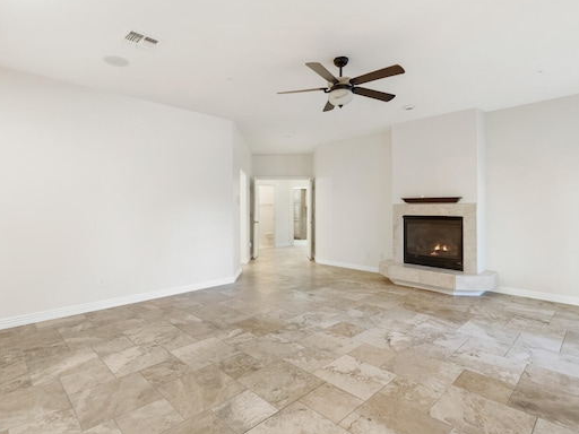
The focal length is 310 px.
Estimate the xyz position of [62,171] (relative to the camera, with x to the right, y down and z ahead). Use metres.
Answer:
(-2.82, -0.57, 3.70)

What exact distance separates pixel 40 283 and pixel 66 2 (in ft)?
9.95

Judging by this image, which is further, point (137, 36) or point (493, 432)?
point (137, 36)

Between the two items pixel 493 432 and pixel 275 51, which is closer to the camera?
pixel 493 432

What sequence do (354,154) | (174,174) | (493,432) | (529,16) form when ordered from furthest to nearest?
(354,154), (174,174), (529,16), (493,432)

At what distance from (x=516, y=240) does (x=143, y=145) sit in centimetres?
586

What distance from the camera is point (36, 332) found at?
128 inches

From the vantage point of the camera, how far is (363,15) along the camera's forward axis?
2473 millimetres

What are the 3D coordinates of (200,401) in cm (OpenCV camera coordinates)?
(-62, 127, 213)

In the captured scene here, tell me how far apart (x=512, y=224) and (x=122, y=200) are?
19.3ft

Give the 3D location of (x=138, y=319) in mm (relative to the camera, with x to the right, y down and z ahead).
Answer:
(-1843, 1240, 3698)

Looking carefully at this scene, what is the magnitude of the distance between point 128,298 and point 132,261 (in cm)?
52

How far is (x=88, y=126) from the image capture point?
387cm

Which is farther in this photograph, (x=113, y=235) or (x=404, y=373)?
(x=113, y=235)

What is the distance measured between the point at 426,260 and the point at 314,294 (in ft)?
6.79

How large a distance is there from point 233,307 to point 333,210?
3.96 meters

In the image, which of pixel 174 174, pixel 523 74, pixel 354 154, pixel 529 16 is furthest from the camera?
pixel 354 154

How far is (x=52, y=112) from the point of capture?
11.8 feet

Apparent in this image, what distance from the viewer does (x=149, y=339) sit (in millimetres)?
3128

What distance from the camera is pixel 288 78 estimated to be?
3.64 metres

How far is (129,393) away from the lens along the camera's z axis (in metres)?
2.20

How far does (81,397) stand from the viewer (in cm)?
216

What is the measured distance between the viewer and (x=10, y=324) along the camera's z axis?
338 centimetres
